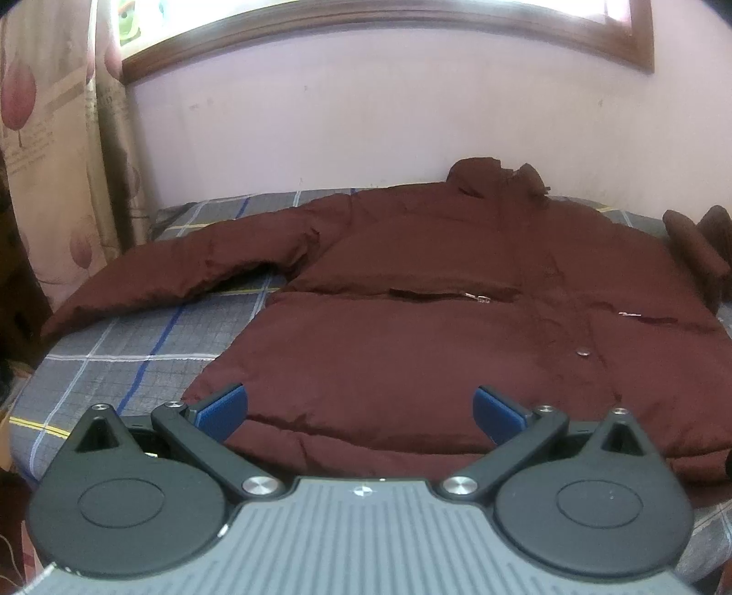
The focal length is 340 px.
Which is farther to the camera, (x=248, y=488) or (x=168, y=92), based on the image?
(x=168, y=92)

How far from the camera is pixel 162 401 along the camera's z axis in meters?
0.262

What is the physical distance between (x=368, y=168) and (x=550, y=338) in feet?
1.541

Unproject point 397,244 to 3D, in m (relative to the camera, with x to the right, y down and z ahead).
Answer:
(0.046, -0.069, 0.385)

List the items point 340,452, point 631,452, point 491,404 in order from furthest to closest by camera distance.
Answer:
point 340,452
point 491,404
point 631,452

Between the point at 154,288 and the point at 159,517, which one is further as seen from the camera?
the point at 154,288

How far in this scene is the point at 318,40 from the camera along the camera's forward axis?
467mm

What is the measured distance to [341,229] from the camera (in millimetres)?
425

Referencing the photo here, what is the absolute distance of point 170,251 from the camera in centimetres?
43.1

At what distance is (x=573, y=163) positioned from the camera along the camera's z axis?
0.530 meters

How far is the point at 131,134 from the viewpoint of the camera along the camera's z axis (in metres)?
0.532

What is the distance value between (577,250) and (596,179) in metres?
0.316

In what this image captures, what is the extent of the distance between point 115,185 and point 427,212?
605mm

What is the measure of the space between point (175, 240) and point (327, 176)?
1.013 ft

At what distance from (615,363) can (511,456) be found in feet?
0.789

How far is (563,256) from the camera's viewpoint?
1.193ft

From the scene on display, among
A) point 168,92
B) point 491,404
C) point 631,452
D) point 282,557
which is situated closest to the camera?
point 282,557

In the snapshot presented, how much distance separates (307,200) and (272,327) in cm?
37.1

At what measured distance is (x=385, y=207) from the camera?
0.488 m

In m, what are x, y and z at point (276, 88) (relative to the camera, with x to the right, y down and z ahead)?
(-0.149, -0.396, 0.524)

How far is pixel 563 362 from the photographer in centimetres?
23.5

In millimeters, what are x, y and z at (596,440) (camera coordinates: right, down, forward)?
(62, 35, 68)

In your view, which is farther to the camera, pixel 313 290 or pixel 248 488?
pixel 313 290
